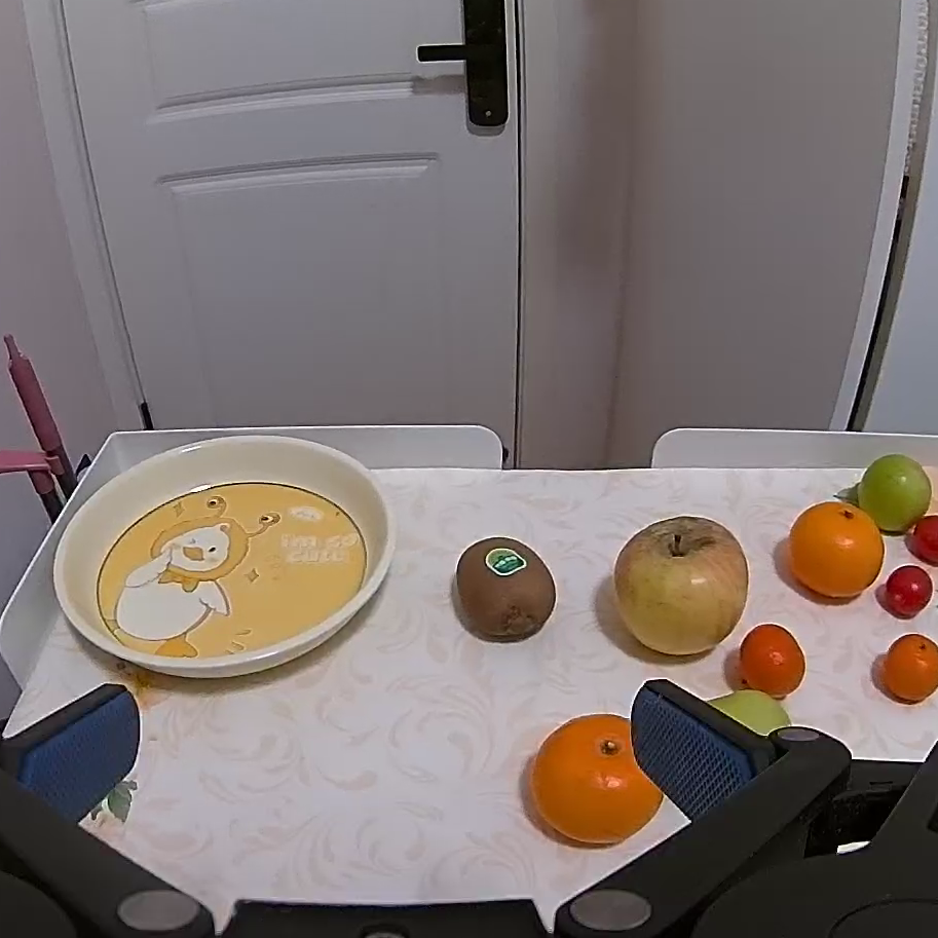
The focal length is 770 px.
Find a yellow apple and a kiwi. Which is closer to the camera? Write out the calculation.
Yellow apple: pixel (681, 586), depth ≈ 35.3 cm
Kiwi: pixel (504, 591), depth ≈ 39.0 cm
Depths: 35.3 < 39.0
Closer to the camera: yellow apple
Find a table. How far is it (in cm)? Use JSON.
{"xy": [376, 729], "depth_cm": 36.6}
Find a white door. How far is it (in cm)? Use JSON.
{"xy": [294, 113], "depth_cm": 116.1}
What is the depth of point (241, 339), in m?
1.44
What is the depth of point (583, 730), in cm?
30.8
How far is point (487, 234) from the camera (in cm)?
127.7
